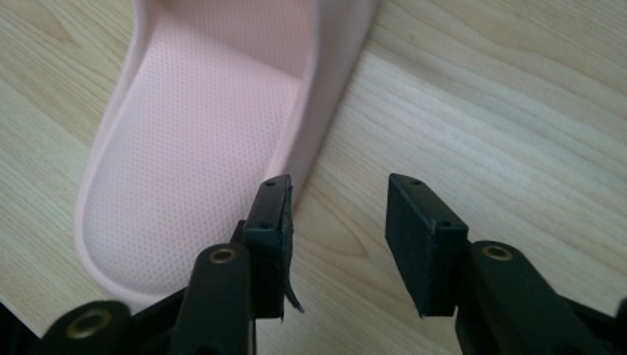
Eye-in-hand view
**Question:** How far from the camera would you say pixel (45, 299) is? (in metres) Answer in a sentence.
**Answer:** Its depth is about 0.151 metres.

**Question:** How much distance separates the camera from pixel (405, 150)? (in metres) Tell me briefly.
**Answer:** Somewhere near 0.150 metres.

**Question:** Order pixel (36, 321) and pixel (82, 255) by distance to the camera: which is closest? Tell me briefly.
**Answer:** pixel (82, 255)

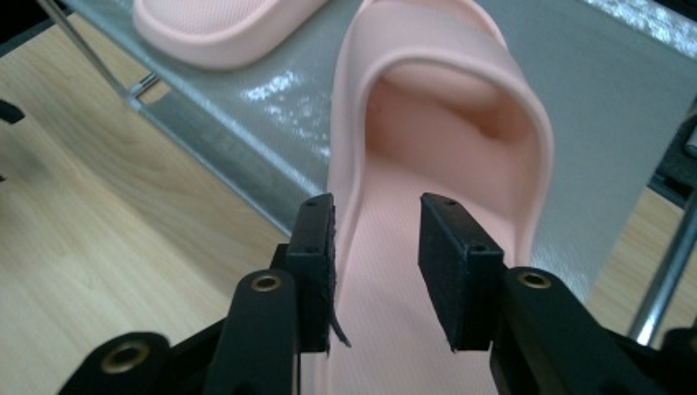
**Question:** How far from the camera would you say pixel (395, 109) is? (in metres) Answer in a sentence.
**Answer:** Its depth is about 0.201 metres.

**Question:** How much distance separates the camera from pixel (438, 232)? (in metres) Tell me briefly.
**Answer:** Somewhere near 0.089 metres.

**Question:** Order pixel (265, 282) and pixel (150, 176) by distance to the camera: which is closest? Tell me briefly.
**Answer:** pixel (265, 282)

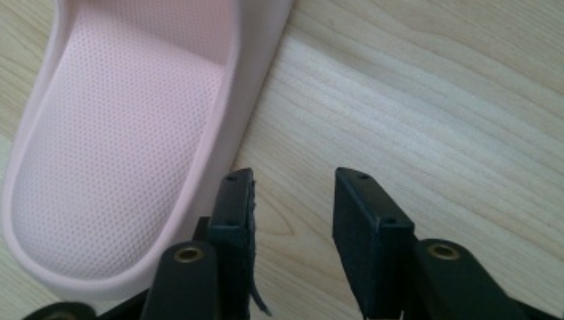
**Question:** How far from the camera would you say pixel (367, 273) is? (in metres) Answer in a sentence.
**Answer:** Its depth is about 0.080 metres.

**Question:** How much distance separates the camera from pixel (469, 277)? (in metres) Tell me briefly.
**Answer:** Somewhere near 0.065 metres.

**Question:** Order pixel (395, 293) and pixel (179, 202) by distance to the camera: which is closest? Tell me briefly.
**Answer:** pixel (395, 293)

